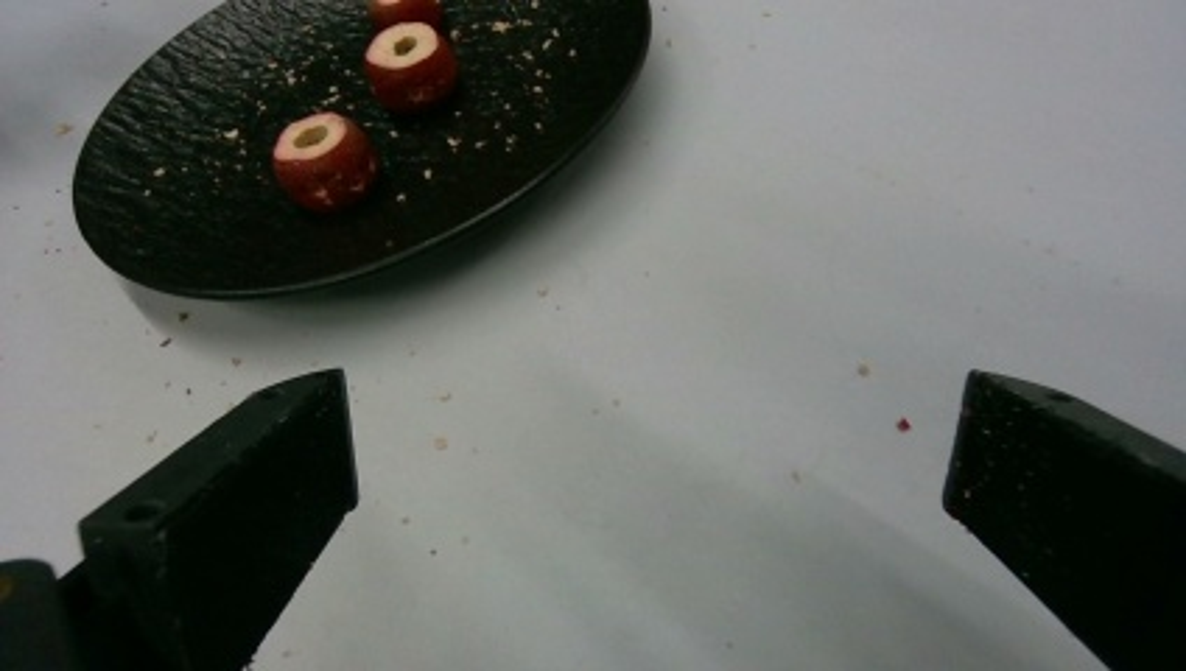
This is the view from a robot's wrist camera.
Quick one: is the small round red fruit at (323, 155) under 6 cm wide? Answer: Yes
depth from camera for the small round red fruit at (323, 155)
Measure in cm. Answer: About 17.7 cm
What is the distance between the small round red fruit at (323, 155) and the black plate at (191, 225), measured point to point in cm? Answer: About 5.7 cm
